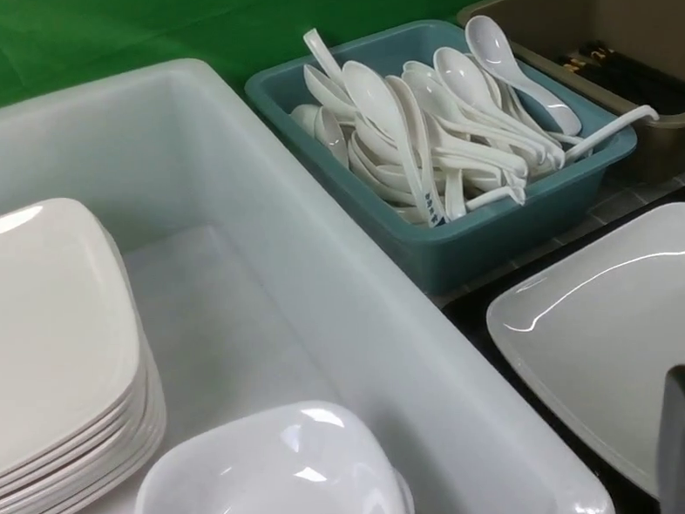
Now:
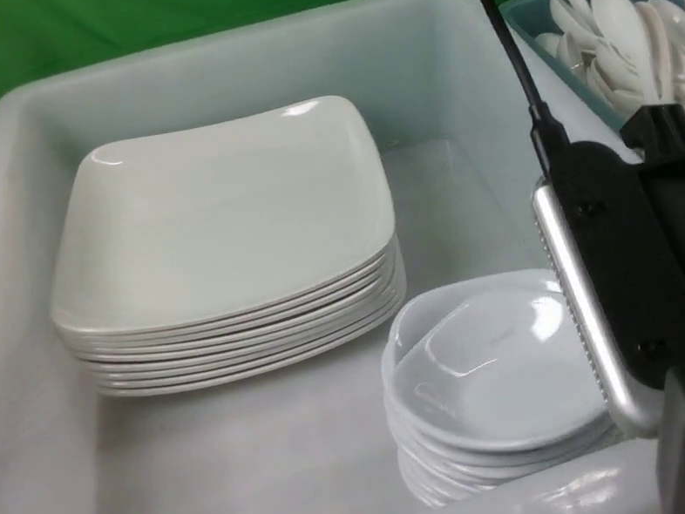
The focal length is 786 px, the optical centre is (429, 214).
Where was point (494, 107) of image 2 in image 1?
[248, 199]
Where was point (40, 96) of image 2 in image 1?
out of view
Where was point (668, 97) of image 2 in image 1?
[427, 170]
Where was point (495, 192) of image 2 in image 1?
[262, 286]
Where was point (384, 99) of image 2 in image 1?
[127, 193]
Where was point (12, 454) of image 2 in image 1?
out of view
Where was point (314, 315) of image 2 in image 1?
[43, 484]
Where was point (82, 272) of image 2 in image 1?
out of view
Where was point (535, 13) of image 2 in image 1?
[289, 84]
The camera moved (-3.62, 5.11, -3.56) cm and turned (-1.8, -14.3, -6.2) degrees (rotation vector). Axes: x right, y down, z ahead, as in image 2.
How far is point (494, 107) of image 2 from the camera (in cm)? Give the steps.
In image 1: (248, 199)
Lens distortion: small
Corrected for the turn = (248, 199) rotated by (1.8, 14.3, 6.2) degrees = (451, 166)
Disparity in y = 166 - 107 = 59 px
Pixels from centre = 166 - 214 = -48 px
Depth = (focal length * move down - pixels from centre * move ahead) / disparity = (786 * 5.11 - (-48) * (-3.56)) / 59 = (4016.46 - 170.88) / 59 = 3845.58 / 59 = 65.2 cm
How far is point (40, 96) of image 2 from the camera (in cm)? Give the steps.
In image 1: out of view, so can't triangulate
Depth by eye ≈ 65.6 cm
